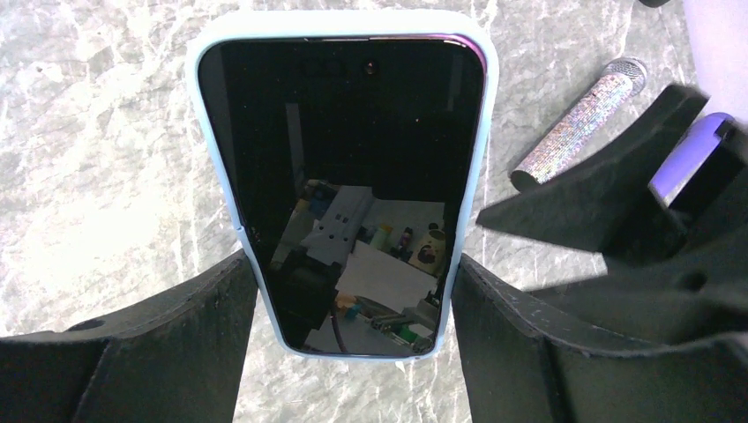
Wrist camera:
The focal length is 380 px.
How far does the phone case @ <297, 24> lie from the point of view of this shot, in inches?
3.4 in
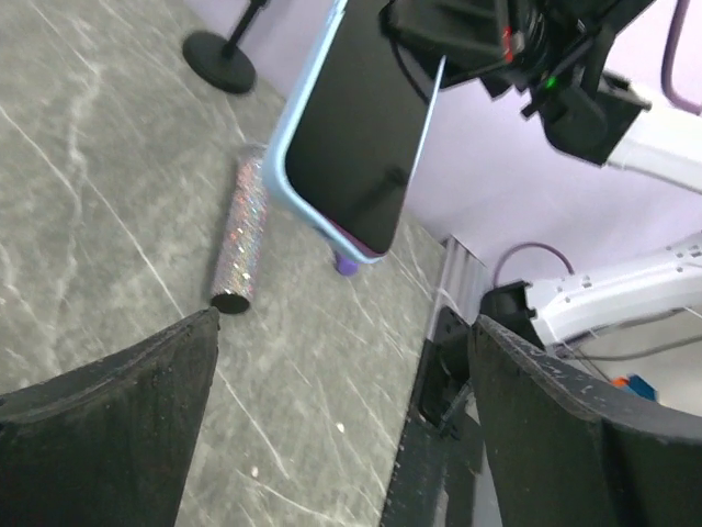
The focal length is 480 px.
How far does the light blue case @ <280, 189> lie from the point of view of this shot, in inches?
7.1 in
